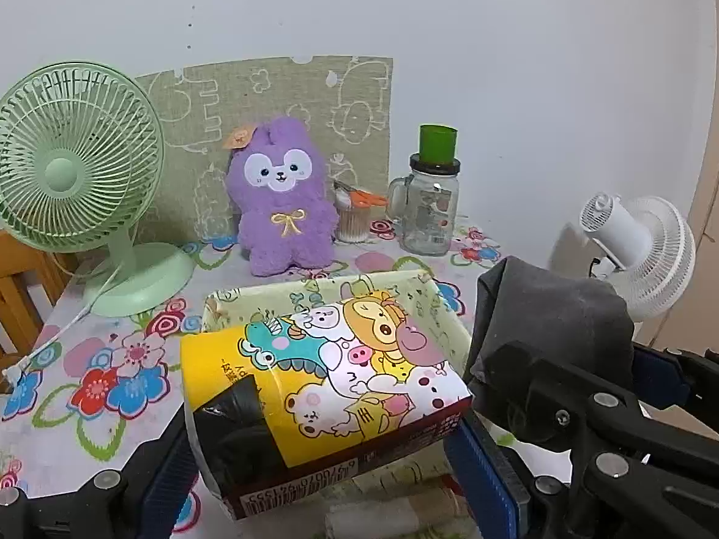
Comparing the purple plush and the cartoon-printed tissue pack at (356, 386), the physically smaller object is the cartoon-printed tissue pack.
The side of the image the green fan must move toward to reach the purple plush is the right.
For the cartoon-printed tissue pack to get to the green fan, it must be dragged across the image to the left.
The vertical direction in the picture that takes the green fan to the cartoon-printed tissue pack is down.
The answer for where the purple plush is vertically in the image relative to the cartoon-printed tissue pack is up.
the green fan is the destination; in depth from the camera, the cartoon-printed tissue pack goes farther
